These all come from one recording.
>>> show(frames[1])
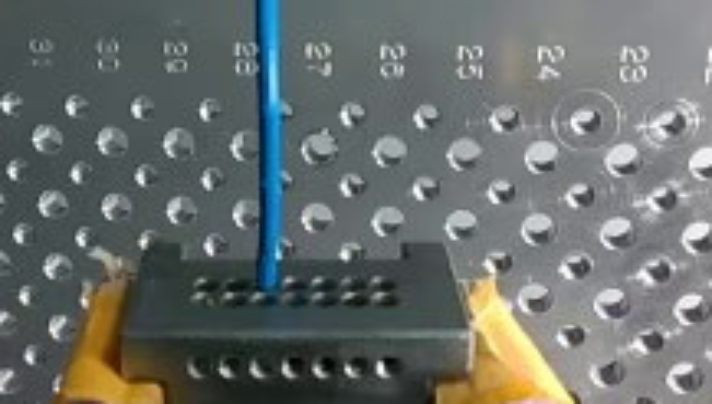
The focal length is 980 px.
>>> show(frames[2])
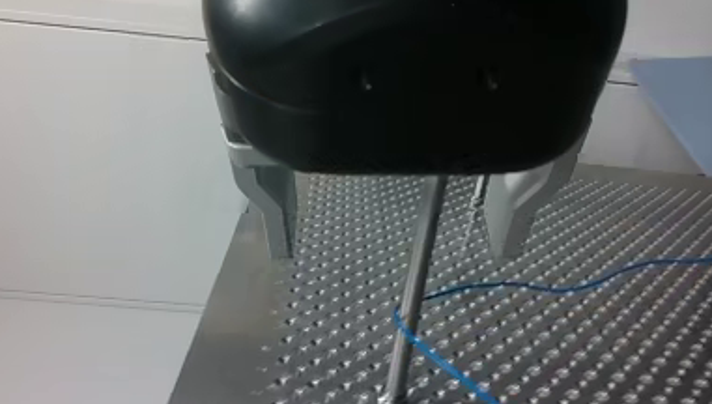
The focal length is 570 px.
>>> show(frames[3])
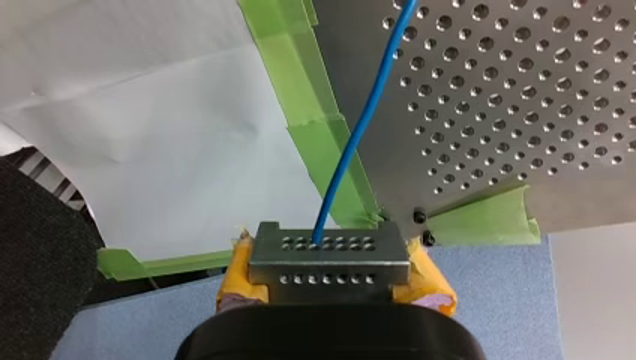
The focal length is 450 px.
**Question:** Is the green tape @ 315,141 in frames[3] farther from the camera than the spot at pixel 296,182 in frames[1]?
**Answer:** yes

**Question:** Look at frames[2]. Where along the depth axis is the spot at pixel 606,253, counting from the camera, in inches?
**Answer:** 22.0 in

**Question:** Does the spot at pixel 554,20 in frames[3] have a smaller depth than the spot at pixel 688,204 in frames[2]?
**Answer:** yes

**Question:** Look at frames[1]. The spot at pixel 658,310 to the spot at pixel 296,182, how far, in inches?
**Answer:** 4.0 in

